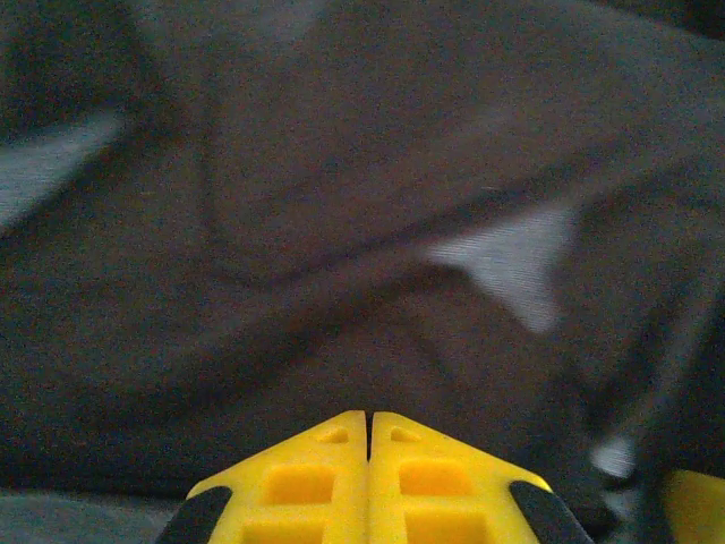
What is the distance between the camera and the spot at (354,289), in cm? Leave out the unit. 11.5
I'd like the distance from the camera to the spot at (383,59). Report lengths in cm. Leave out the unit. 11.8
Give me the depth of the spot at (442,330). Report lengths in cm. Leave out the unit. 12.2
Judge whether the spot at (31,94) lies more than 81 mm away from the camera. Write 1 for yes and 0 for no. 1
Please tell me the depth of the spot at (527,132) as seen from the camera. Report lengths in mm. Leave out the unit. 126
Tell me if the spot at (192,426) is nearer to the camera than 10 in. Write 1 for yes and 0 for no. 1
